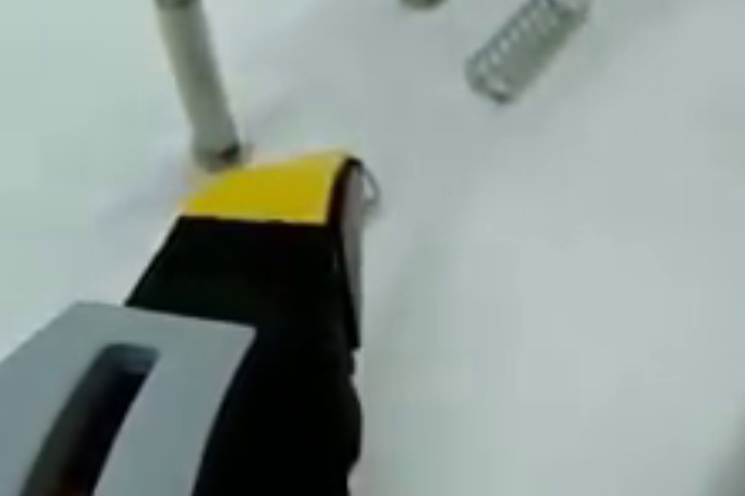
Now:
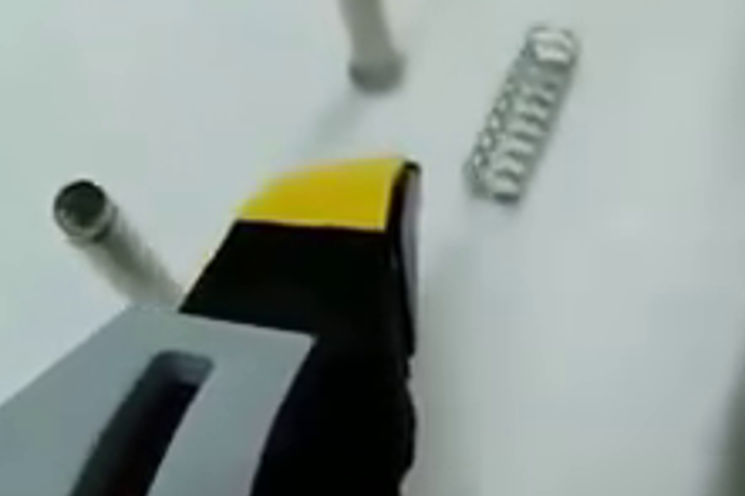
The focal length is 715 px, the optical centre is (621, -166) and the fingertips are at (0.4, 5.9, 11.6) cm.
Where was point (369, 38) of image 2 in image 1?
out of view
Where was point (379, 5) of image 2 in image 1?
out of view
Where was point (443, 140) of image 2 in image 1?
[461, 45]
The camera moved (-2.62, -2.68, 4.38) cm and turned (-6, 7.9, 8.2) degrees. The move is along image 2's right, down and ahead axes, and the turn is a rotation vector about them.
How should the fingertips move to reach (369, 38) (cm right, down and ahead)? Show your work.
Match in image 1: out of view, so can't triangulate
Depth ≈ 17.3 cm
Right of the camera ≈ -6.6 cm
Down from the camera ≈ 5.3 cm
From the fingertips = (right, down, depth) - fingertips = (-6.6, 5.3, 17.3) - (0.4, 5.9, 11.6) = (-7.0, -0.6, 5.7) cm
Is that point where the fingertips would close? no
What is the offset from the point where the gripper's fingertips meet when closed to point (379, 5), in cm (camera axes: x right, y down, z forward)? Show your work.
Match in image 1: out of view, so can't triangulate
Depth ≈ 17.2 cm
Right of the camera ≈ -6.2 cm
Down from the camera ≈ 4.4 cm
From the fingertips = (right, down, depth) - fingertips = (-6.2, 4.4, 17.2) - (0.4, 5.9, 11.6) = (-6.6, -1.5, 5.6) cm
Is that point where the fingertips would close? no
